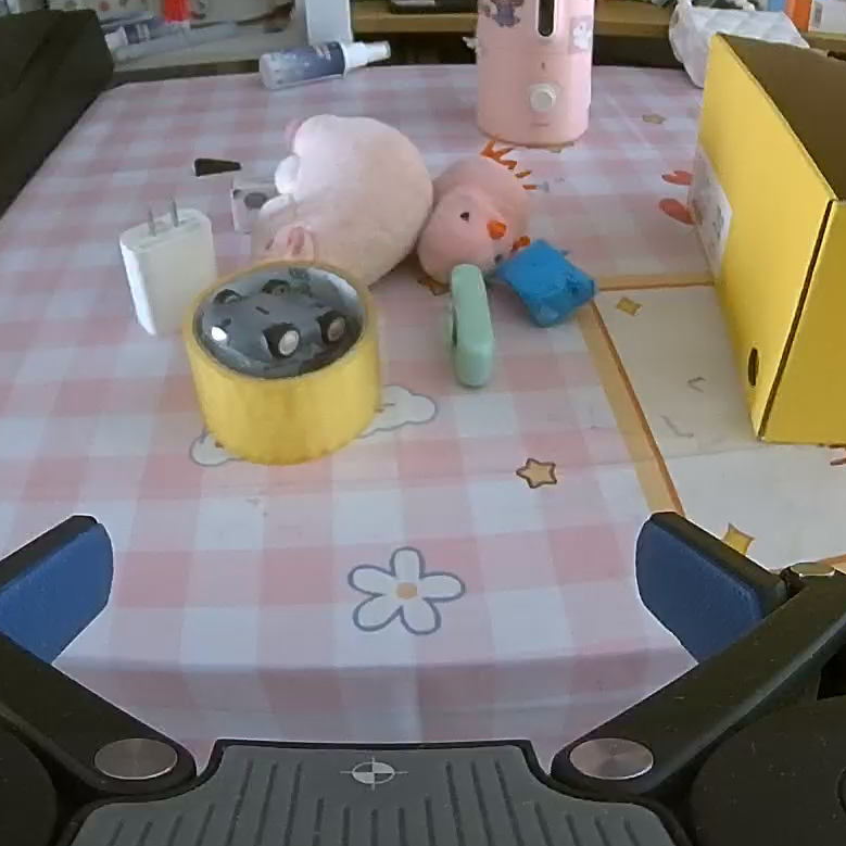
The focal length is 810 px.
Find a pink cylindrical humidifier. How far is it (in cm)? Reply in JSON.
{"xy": [534, 28], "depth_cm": 52.0}
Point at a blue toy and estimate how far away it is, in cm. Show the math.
Location: (545, 283)
Edge pixels: (518, 248), (574, 313)
Size in the image = √((574 - 518)² + (313 - 248)²) = 86 px
Actual size ≈ 4.5 cm
Depth = focal length × actual size / size in the image = 810 × 4.5 / 86 = 42.4 cm
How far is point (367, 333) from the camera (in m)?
0.333
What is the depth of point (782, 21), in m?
0.674
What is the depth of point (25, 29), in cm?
69.3
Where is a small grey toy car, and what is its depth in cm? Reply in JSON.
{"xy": [279, 322], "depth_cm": 33.1}
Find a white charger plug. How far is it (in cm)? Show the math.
Location: (168, 264)
Edge pixels: (127, 280), (215, 258)
Size in the image = √((215 - 127)² + (280 - 258)²) = 91 px
Actual size ≈ 4.5 cm
Depth = focal length × actual size / size in the image = 810 × 4.5 / 91 = 40.1 cm
